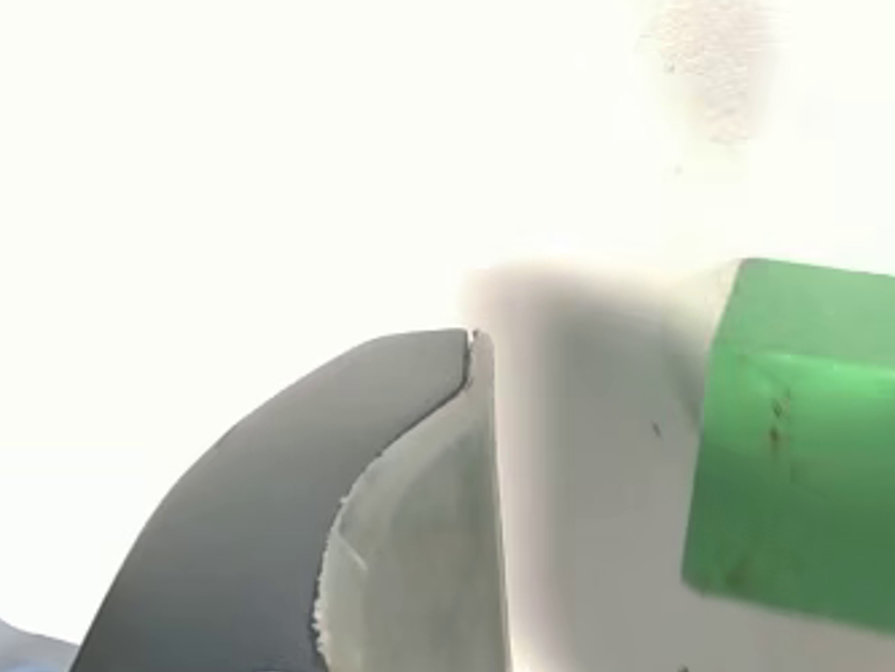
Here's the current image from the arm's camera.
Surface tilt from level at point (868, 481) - 1 degree
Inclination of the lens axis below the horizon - 60 degrees
